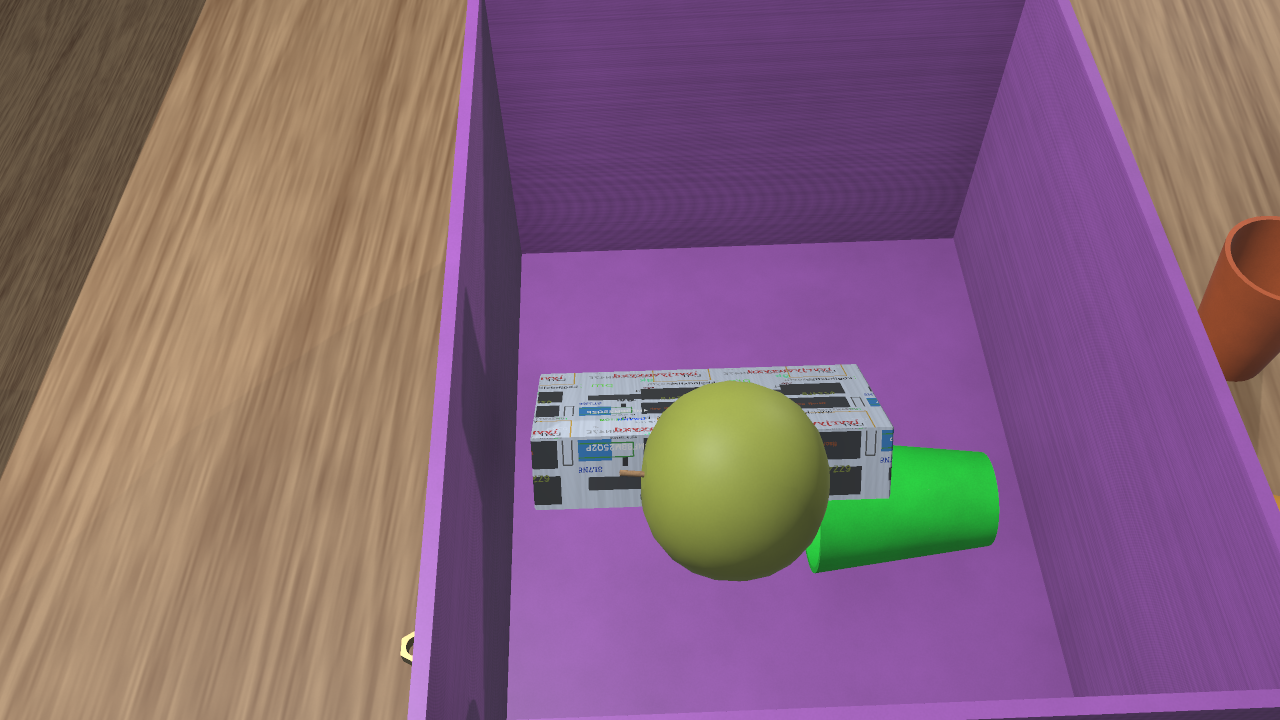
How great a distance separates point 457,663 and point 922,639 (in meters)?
0.28

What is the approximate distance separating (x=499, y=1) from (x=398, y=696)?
0.37 meters

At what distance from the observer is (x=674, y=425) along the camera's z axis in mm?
468

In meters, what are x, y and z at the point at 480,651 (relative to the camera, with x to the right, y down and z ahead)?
(-0.069, 0.126, 0.496)

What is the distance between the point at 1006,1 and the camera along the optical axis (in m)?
0.62

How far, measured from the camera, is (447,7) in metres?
0.93

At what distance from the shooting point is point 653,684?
23.34 inches

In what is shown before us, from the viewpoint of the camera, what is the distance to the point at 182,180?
2.681ft

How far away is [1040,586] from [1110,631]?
0.08 m

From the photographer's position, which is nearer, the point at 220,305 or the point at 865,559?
the point at 865,559

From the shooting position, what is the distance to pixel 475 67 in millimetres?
555

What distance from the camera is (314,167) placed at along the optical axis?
82.3cm

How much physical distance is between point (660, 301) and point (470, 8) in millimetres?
237

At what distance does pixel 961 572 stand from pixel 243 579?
393 mm

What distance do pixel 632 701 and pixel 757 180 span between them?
1.066 ft

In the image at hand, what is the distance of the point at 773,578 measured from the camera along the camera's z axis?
2.056ft

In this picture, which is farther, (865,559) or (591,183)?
(591,183)

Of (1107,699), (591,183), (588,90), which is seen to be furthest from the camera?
(591,183)

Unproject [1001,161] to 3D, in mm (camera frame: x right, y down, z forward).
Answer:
(209, -115, 667)

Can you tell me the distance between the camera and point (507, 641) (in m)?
0.60

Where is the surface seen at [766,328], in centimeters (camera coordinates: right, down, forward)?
(8.0, -2.0, 72.8)

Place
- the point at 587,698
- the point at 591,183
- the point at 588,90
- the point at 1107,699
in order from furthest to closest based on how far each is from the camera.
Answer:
the point at 591,183 → the point at 588,90 → the point at 587,698 → the point at 1107,699
